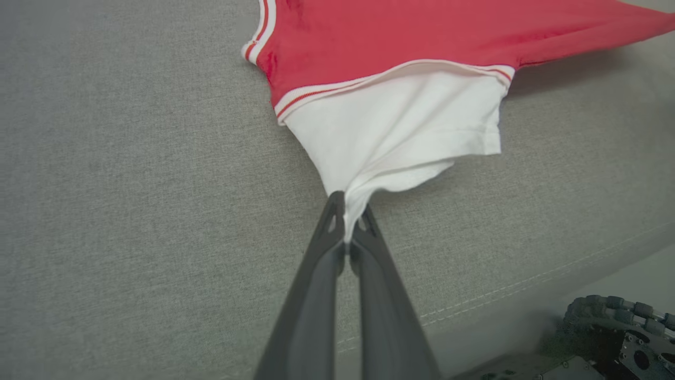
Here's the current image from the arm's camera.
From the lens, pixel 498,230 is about 18.9 centimeters away.
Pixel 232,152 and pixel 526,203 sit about 22.5 centimeters from each other.
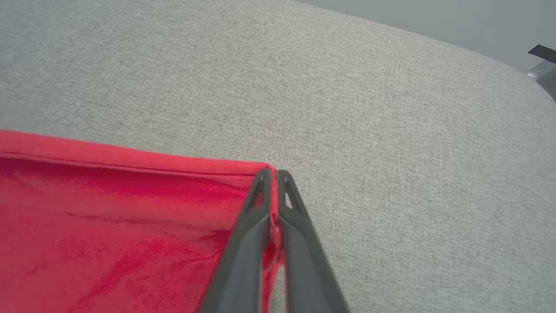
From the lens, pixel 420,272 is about 17.0 centimeters away.
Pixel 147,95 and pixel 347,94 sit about 16.8 centimeters from each other.
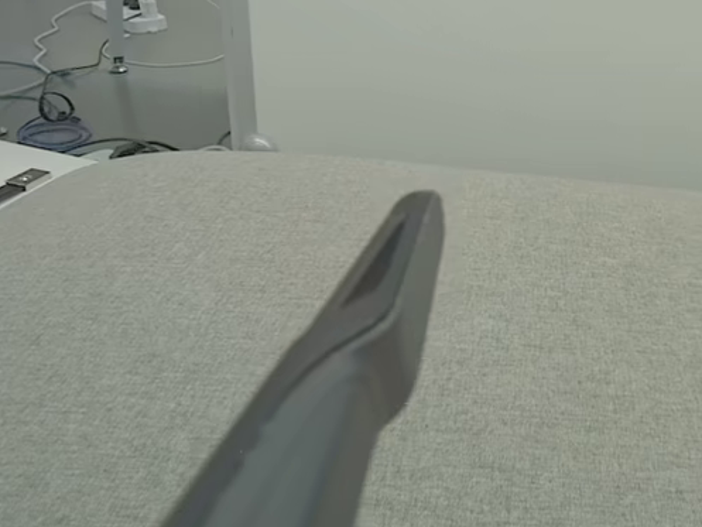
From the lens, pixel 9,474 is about 30.3 centimeters away.
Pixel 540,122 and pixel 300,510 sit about 67.7 centimeters from each other.
